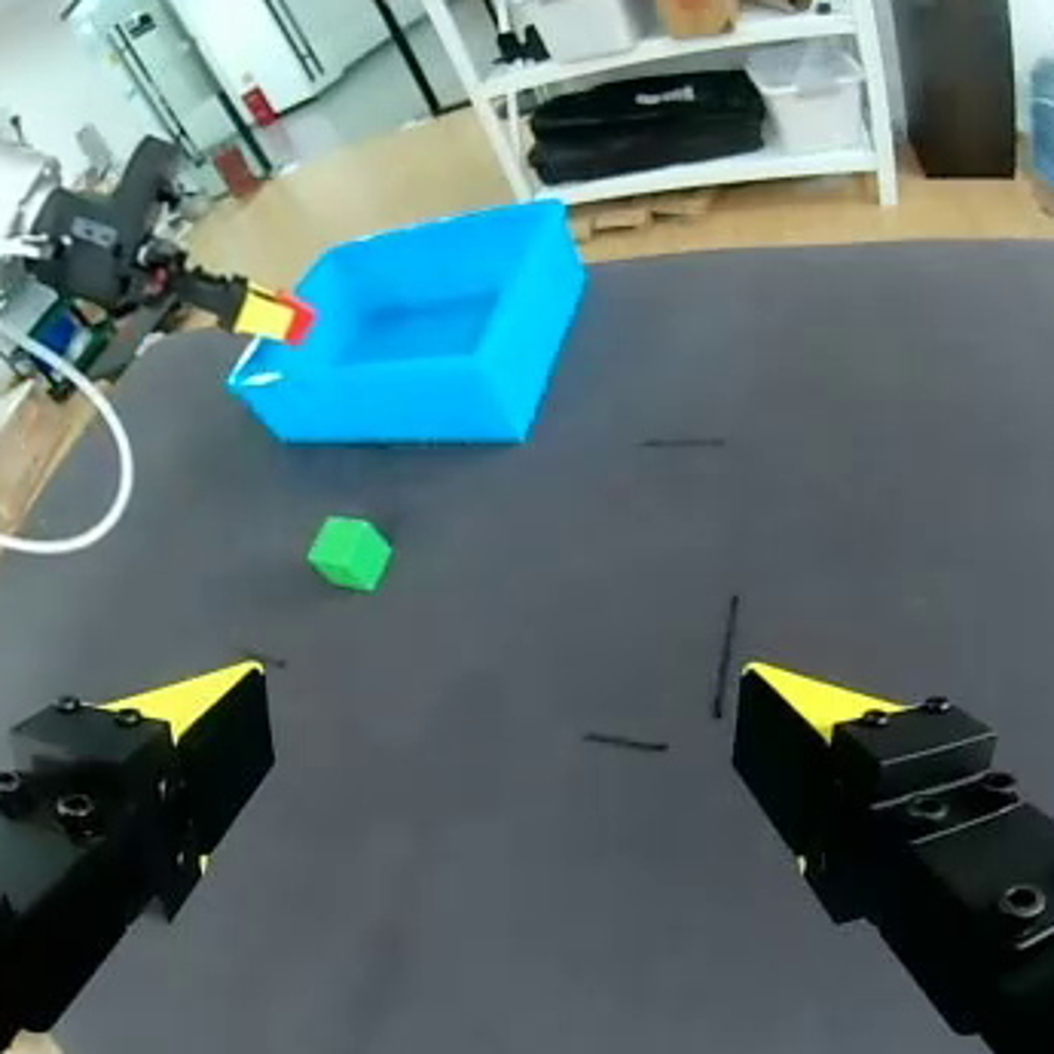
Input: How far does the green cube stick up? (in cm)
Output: I'd say 2.8 cm.
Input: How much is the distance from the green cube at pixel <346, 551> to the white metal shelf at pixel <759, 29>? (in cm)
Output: Somewhere around 157.3 cm.
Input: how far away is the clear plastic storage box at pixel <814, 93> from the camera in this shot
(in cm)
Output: I'd estimate 139.8 cm.
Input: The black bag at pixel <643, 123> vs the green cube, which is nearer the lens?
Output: The green cube is closer to the camera.
